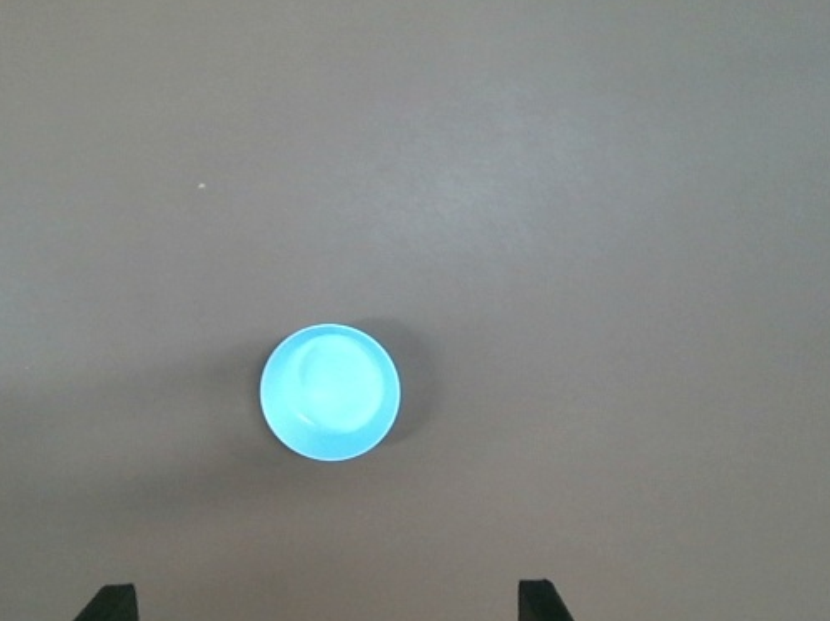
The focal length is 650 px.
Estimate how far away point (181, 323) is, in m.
0.595
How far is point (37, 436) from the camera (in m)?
0.612
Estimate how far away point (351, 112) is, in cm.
56.6
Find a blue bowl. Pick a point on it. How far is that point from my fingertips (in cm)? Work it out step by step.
Where the fingertips would meet: pixel (329, 593), depth: about 16.4 cm
Blue bowl: pixel (328, 384), depth: about 59.6 cm
Ahead = object depth - fingertip depth = 59.6 - 16.4 = 43.2 cm
Right of the fingertips: about -2.9 cm
Down from the fingertips: about -3.5 cm
Total distance = sqrt(ahead^2 + right^2 + down^2) = sqrt(43.2^2 + (-2.9)^2 + (-3.5)^2) = 43.4 cm
